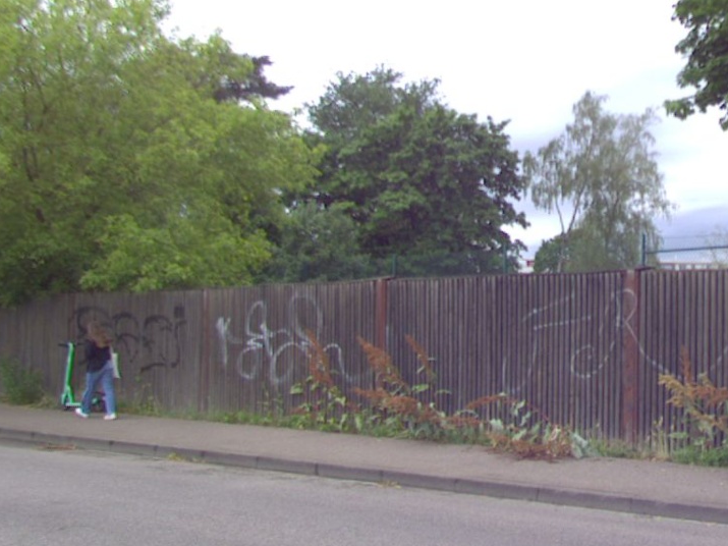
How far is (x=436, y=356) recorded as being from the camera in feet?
43.7

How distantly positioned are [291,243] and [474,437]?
1843 inches

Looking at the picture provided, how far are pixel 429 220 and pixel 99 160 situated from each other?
205ft

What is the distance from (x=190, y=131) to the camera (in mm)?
20360

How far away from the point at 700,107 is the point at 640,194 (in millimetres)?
62189

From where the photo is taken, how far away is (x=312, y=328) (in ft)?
49.5

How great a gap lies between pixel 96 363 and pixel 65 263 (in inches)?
150

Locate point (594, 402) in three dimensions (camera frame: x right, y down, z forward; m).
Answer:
(2.67, 1.46, 11.50)

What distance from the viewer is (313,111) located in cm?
7292

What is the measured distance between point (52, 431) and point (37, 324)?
5175 millimetres

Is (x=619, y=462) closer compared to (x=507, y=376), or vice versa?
(x=619, y=462)

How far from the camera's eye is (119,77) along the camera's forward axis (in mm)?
18920

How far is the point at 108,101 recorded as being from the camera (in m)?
21.1

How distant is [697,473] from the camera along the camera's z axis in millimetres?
9703

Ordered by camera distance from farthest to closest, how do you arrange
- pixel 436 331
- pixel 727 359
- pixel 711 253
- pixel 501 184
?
pixel 501 184 > pixel 711 253 > pixel 436 331 > pixel 727 359

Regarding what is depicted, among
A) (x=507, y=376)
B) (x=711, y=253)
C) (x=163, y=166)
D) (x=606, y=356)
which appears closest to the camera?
(x=606, y=356)

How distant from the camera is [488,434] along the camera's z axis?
11009 mm

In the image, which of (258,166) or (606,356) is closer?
(606,356)

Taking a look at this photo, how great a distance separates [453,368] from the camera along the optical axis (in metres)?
13.1

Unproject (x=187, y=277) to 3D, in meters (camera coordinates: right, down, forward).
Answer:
(-2.90, 0.09, 18.02)

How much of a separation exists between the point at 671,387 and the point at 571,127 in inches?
2790

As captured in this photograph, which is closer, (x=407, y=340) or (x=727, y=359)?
(x=727, y=359)

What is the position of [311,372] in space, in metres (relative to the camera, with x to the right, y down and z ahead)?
(-0.72, 1.41, 15.06)
